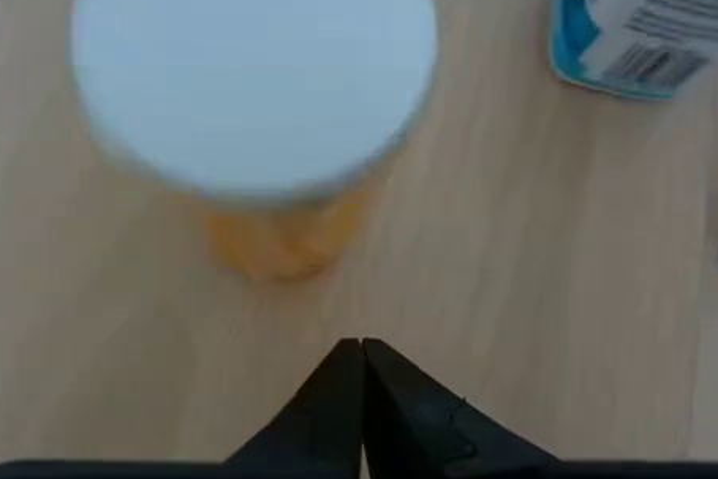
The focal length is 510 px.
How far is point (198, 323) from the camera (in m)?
0.118
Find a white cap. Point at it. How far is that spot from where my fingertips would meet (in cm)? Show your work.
Where the fingertips would meet: pixel (369, 368), depth ≈ 11.0 cm
White cap: pixel (263, 106), depth ≈ 5.8 cm
Ahead = object depth − fingertip depth = 5.8 − 11.0 = -5.2 cm
Right of the fingertips ≈ -1.7 cm
Down from the fingertips ≈ -3.9 cm
Straight-line distance = √(ahead² + right² + down²) = √((-5.2)² + (-1.7)² + (-3.9)²) = 6.7 cm
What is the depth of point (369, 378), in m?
0.089
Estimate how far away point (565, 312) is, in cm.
12.2
